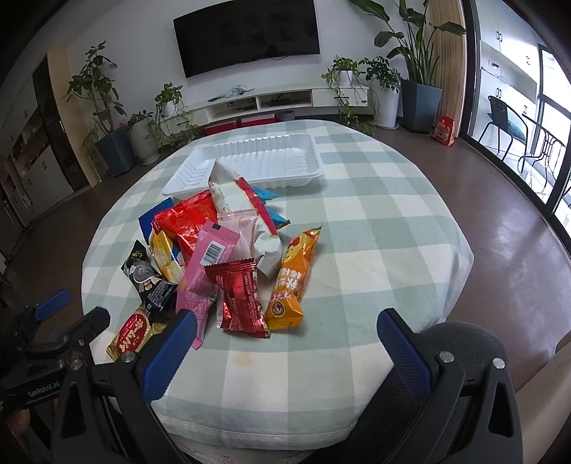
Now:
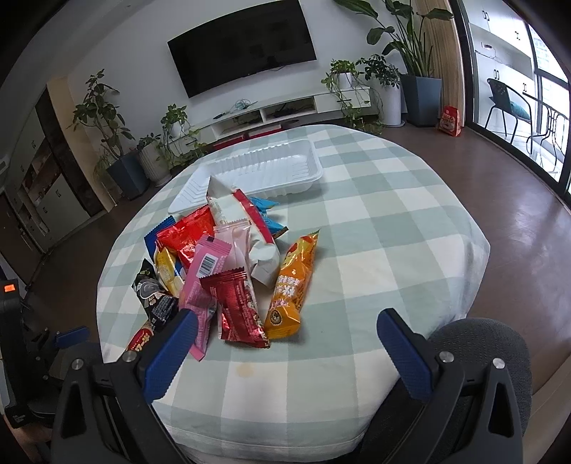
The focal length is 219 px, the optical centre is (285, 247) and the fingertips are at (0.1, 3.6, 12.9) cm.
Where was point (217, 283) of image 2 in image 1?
[224, 272]
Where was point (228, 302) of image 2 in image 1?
[235, 292]
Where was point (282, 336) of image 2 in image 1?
[283, 327]
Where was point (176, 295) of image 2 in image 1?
[174, 281]
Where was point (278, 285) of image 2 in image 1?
[281, 277]
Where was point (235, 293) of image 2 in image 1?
[243, 283]
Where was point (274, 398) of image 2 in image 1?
[274, 388]
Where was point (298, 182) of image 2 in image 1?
[299, 176]
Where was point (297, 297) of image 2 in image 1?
[298, 290]
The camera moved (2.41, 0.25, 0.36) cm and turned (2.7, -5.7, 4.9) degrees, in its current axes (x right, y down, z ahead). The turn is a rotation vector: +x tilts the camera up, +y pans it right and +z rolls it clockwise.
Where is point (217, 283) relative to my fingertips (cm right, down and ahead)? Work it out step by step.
Match in image 1: (224, 272)
Lens distortion: too large to triangulate
Depth by eye ≈ 16.2 cm
Right of the camera ≈ -5.3 cm
Down from the camera ≈ 2.8 cm
From the fingertips = (right, down, depth) − fingertips = (-5.3, 2.8, 16.2) − (0.1, 3.6, 12.9) = (-5.4, -0.8, 3.3) cm
If I closed now, would that point be between the fingertips? no
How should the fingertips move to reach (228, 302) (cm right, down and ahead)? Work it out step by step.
Match in image 1: (235, 292)
Lens distortion: small
Without the rotation = (235, 292) rotated by (-2.7, 5.7, -4.9) degrees = (261, 305)
Shift in x = 261 − 228 = 33 px
Pixels from centre = 261 − 285 = -24 px
Depth = (focal length × move right − pixels from centre × move ahead) / shift = (219 × 2.41 − (-24) × 0.36) / 33 = (527.79 − (-8.64)) / 33 = 536.43 / 33 = 16.3 cm
Right of the camera ≈ -4.4 cm
Down from the camera ≈ 4.3 cm
From the fingertips = (right, down, depth) − fingertips = (-4.4, 4.3, 16.3) − (0.1, 3.6, 12.9) = (-4.5, 0.7, 3.4) cm
If I closed now, would that point be between the fingertips? no
